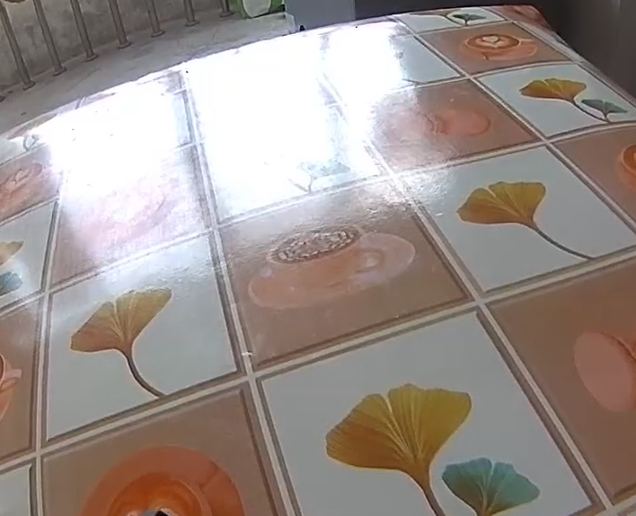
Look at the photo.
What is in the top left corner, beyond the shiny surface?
A metal railing by a grey wall.
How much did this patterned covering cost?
The photo can't tell me that.
Camera distance of the table at (399,337)? Tell me briefly.
Its depth is about 21.3 cm.
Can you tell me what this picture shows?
It shows a glossy surface with a checked pattern of ginkgo leaves and coffee cups, with bright light reflecting off it and a railing in the background.
